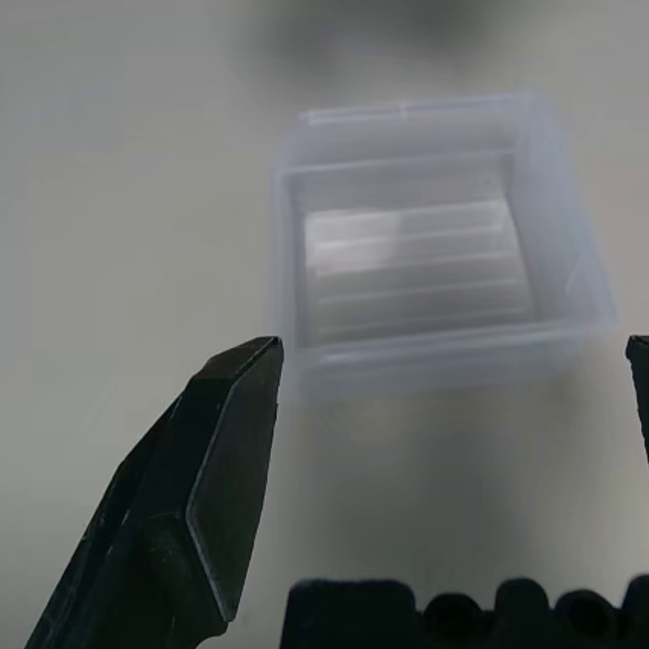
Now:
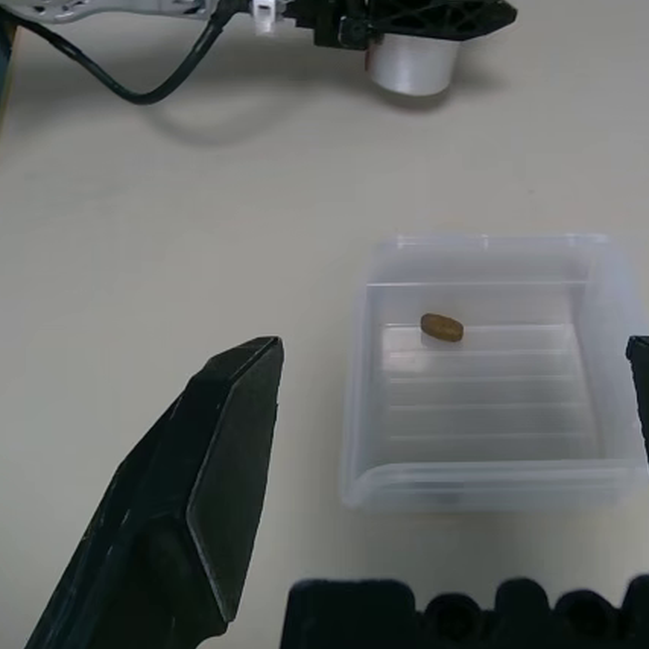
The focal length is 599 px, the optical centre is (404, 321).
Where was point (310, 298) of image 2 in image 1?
[225, 194]
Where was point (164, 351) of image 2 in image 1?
[69, 265]
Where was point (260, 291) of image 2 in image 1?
[169, 191]
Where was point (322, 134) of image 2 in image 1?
[224, 17]
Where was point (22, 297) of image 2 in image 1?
out of view
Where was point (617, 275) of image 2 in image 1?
[548, 140]
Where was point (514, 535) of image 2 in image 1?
[456, 413]
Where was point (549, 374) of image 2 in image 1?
[483, 250]
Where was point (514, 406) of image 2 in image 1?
[449, 285]
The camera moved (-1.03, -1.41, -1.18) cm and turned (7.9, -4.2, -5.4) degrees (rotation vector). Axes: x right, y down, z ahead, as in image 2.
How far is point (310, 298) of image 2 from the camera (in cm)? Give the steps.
Match in image 1: (225, 194)
Lens distortion: small
Without the rotation = (225, 194) rotated by (-7.9, 4.2, 5.4) degrees = (283, 266)
Shift in y = 266 - 298 = -32 px
Pixels from centre = 266 - 321 = -55 px
Depth = (focal length * move down - pixels from centre * move ahead) / shift = (599 * (-1.41) - (-55) * (-1.18)) / (-32) = (-844.59 - 64.9) / (-32) = -909.49 / (-32) = 28.4 cm
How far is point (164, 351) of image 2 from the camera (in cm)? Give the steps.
Match in image 1: (69, 265)
Lens distortion: small
Without the rotation = (69, 265) rotated by (-7.9, 4.2, 5.4) degrees = (129, 320)
Shift in x = 129 - 164 = -35 px
Pixels from centre = 129 - 404 = -275 px
Depth = (focal length * move right - pixels from centre * move ahead) / shift = (599 * (-1.03) - (-275) * (-1.18)) / (-35) = (-616.97 - 324.5) / (-35) = -941.47 / (-35) = 26.9 cm
